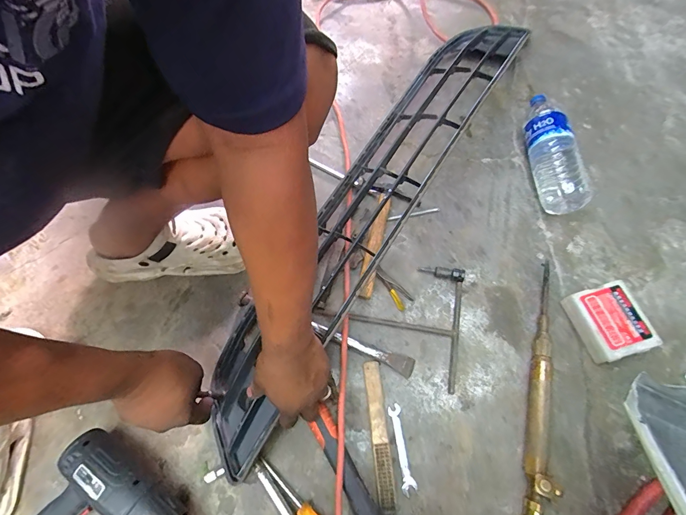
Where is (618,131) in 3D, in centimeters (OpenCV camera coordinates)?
(58.1, -26.5, 73.2)

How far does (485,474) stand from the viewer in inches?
19.55

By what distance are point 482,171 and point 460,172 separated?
0.045 m

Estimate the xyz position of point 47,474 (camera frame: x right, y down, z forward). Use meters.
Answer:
(-0.448, 0.330, 0.526)

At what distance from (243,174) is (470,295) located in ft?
1.502

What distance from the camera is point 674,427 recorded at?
0.906 feet

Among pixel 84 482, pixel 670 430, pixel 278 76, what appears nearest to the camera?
pixel 278 76

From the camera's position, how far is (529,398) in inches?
20.39

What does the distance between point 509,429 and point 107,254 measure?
69.3 centimetres

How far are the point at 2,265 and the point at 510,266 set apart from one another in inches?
38.22

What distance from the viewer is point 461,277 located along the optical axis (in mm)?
597

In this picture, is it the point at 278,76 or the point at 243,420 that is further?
the point at 243,420

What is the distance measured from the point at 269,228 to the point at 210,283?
39.8 centimetres

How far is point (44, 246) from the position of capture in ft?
2.294

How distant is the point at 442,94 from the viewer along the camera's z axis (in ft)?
2.504

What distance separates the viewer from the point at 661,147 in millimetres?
715

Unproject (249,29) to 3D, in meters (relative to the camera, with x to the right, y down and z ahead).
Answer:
(-0.057, -0.139, 0.211)

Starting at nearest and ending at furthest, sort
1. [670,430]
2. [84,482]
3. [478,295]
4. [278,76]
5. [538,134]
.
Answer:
[278,76], [670,430], [84,482], [478,295], [538,134]

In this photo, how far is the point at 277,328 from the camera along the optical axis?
0.375 meters

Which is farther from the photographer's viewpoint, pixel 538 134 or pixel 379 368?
pixel 538 134

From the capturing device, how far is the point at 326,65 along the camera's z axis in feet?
1.124

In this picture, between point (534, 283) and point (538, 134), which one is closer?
point (534, 283)

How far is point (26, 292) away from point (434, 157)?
0.819 metres
